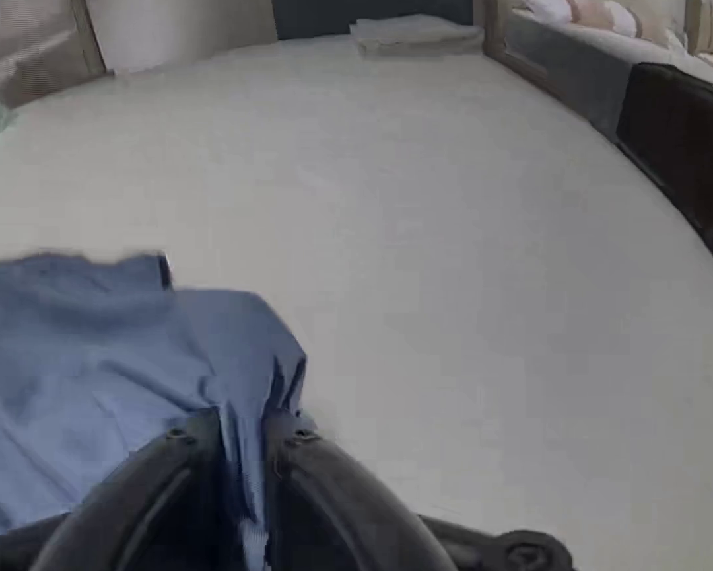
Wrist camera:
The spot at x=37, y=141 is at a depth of 0.576 m.
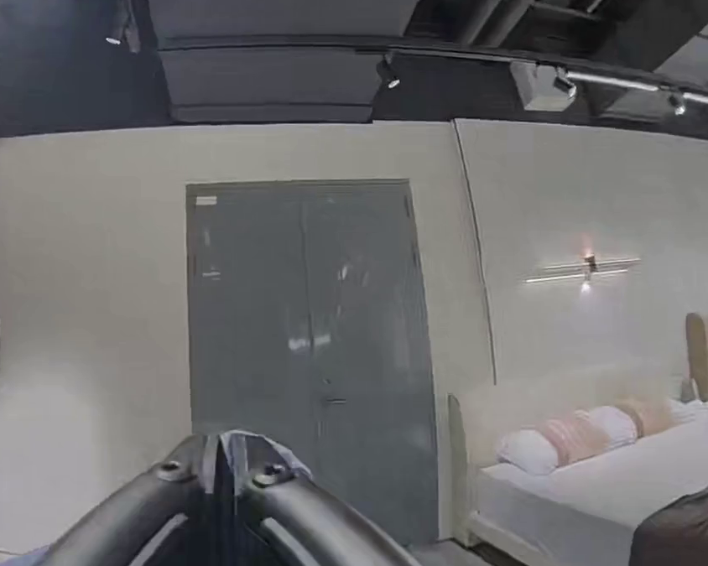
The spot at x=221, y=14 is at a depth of 1.960 m.
